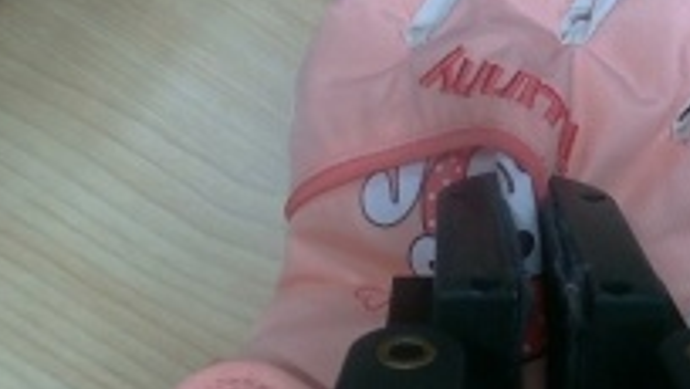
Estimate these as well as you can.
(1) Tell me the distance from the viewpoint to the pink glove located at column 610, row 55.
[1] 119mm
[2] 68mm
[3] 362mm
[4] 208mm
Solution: [1]
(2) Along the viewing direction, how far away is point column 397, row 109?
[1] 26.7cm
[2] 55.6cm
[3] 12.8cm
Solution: [3]
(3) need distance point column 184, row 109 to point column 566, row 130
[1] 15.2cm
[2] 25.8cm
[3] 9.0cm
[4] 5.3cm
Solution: [1]
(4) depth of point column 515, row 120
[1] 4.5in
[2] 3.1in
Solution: [1]
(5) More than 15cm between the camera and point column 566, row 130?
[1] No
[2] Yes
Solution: [1]
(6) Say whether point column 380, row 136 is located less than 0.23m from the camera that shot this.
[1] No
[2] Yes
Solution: [2]
